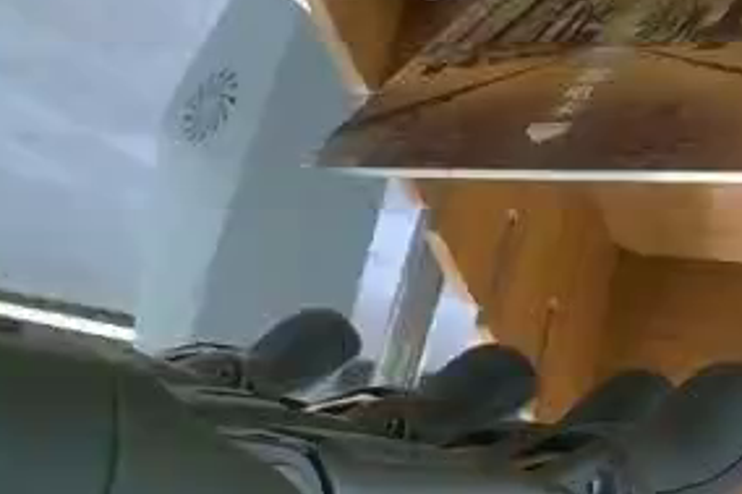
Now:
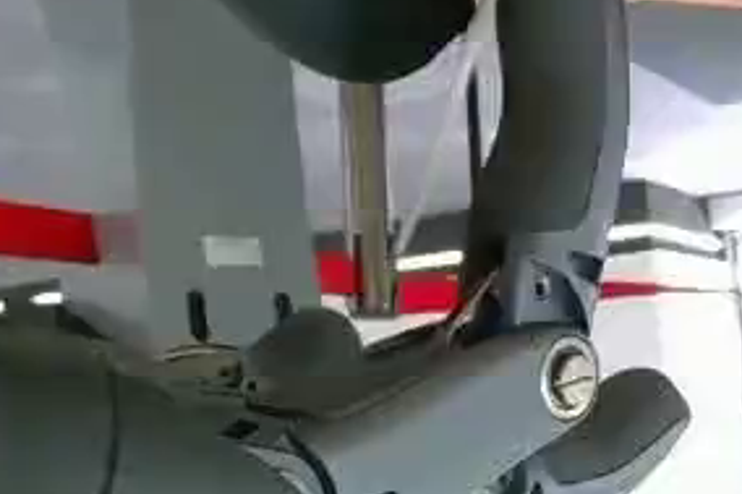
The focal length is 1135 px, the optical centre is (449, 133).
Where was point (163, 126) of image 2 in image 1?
[224, 317]
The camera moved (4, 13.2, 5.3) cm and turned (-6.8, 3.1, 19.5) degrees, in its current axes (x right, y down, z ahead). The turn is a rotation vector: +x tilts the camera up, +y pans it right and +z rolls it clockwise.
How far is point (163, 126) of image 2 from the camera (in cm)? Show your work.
Match in image 1: (224, 317)
Lens distortion: small
Corrected for the turn = (224, 317) rotated by (6.8, -3.1, -19.5) degrees = (216, 259)
Parallax in y = 259 - 126 = 133 px
Pixels from centre = 259 - 133 = 126 px
Depth = (focal length * move down - pixels from centre * move ahead) / parallax = (1135 * 13.2 - 126 * 5.3) / 133 = (14982 - 667.8) / 133 = 14314.2 / 133 = 107.6 cm
